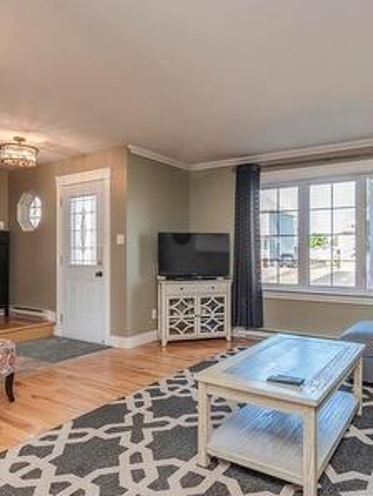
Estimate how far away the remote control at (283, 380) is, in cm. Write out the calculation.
Edge pixels: (268, 376), (304, 382)
Real size across the view ≈ 19.2 cm
Size in pixels = √((304 - 268)² + (382 - 376)²) = 36 px
Focal length ≈ 370 px
Distance from the camera = focal length · real size / size in pixels = 370 · 19.2 / 36 = 197.3 cm
